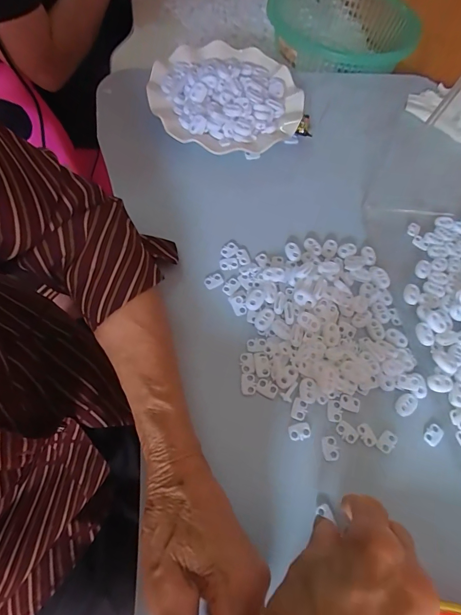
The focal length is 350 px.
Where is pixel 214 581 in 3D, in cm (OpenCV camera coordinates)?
(-0.8, 14.4, 18.5)

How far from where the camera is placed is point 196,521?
20.2 cm

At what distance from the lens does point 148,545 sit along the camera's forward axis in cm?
19.7

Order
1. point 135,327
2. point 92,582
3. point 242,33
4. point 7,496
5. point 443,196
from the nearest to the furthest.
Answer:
point 135,327 < point 7,496 < point 92,582 < point 443,196 < point 242,33

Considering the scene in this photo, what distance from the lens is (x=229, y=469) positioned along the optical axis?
260 millimetres

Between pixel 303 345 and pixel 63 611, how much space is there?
0.342 m

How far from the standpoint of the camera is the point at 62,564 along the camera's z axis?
0.348 m

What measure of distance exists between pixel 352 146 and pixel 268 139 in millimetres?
112

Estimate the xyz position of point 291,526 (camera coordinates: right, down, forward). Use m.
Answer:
(0.044, 0.157, 0.250)

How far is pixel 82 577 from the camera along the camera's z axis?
34.9 cm

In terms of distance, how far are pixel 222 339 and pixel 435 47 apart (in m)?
0.600

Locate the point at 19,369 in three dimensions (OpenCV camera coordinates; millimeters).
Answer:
(-199, 59, 342)

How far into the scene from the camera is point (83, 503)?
1.184ft

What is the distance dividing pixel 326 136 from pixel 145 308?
335mm

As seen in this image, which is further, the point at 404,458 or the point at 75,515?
the point at 75,515

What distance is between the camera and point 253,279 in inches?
13.62

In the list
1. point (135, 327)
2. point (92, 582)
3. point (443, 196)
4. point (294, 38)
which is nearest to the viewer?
point (135, 327)

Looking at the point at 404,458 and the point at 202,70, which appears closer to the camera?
the point at 404,458

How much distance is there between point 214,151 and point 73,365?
282 mm

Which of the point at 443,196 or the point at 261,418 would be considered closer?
the point at 261,418

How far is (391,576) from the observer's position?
0.163 meters

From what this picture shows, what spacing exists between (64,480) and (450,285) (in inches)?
17.34

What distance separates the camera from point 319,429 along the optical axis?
289mm
